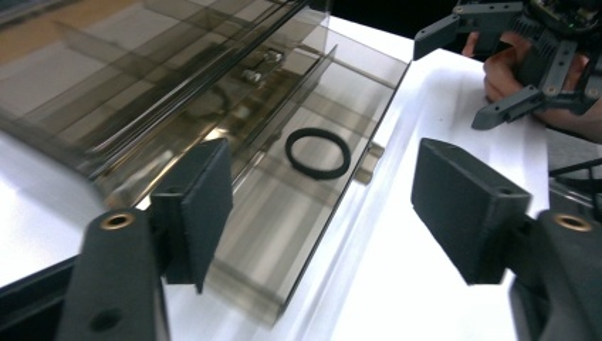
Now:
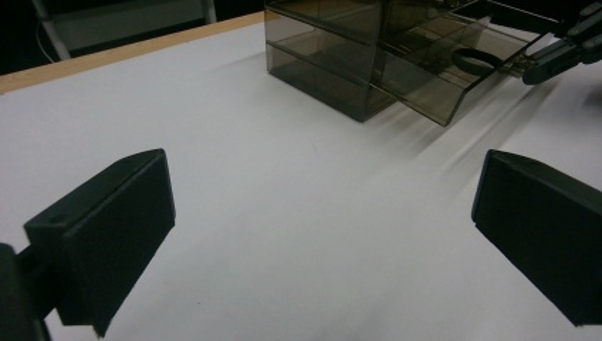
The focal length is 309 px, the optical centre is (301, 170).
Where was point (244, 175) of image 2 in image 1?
out of view
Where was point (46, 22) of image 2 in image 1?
out of view
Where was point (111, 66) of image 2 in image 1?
out of view
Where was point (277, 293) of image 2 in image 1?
out of view
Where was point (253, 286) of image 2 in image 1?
out of view
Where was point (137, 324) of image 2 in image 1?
out of view
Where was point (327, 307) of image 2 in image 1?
out of view
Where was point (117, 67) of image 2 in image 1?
out of view
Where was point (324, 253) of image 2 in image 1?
out of view
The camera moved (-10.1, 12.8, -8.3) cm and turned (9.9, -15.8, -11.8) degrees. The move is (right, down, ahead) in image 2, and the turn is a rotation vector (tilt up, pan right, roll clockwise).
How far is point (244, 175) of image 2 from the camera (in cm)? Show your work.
In image 1: out of view, so can't triangulate
Estimated depth ≈ 22.5 cm
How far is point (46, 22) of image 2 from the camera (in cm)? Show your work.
In image 1: out of view, so can't triangulate
Estimated depth ≈ 138.5 cm
